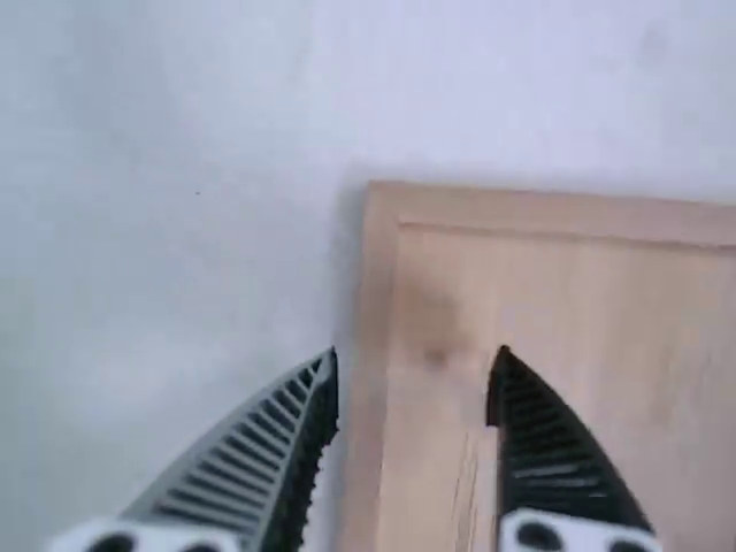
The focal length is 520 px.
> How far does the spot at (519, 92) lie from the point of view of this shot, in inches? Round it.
It's roughly 5in from the lens.
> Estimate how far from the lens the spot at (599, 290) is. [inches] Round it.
Its depth is about 5in.
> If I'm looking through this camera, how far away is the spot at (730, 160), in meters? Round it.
Roughly 0.13m from the viewpoint.
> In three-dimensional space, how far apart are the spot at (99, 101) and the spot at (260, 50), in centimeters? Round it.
Estimated: 4cm.
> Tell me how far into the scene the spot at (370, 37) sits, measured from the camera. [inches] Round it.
About 5in.
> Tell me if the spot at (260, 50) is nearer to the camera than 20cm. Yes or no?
yes
